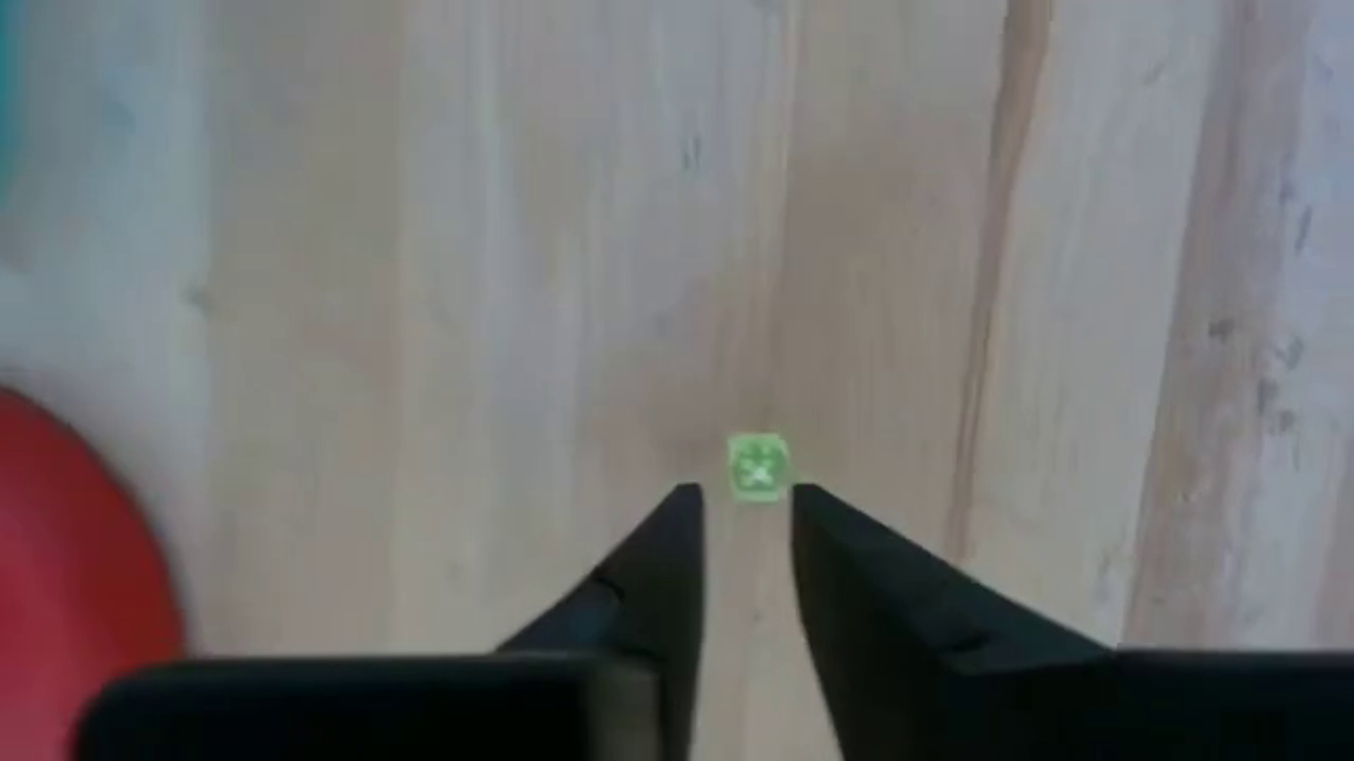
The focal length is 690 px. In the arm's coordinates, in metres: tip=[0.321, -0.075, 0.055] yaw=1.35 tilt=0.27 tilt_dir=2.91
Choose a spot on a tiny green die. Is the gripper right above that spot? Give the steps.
Tiny green die: at (756, 466)
Spot straight below the gripper: (724, 448)
Gap right in the picture ≈ 0.007 m
Gap up in the picture ≈ -0.005 m
Picture right, in the arm's axes = (cos(yaw), sin(yaw)) = (cos(1.35), sin(1.35)) = (0.219, 0.976)
Picture up, in the arm's axes = (-sin(yaw), cos(yaw)) = (-0.976, 0.219)
Move = gap right * picture right + gap up * picture up = 0.007 * (0.219, 0.976) + (-0.005) * (-0.976, 0.219) = (0.006, 0.006) m
Target = tip + move = (0.321, -0.075) + (0.006, 0.006) = (0.327, -0.069) m
Distance to move = sqrt(0.006^2 + 0.006^2) = 0.008 m
Lined up (within 0.02 m)? 0.008 < 0.02, so yes
